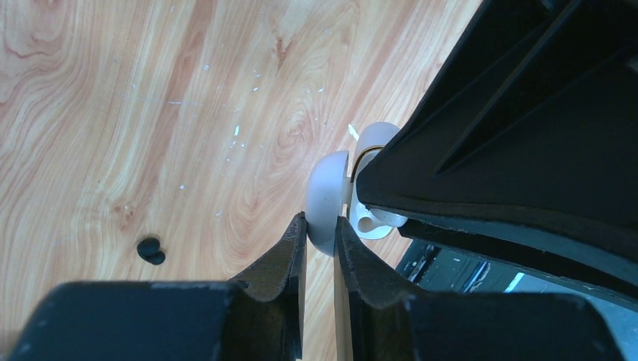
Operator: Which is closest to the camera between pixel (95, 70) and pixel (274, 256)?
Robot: Pixel (274, 256).
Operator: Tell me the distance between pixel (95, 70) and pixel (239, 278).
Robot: About 244 mm.
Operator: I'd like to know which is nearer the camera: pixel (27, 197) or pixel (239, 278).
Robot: The nearer one is pixel (239, 278).
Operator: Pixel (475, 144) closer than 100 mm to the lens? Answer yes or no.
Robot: yes
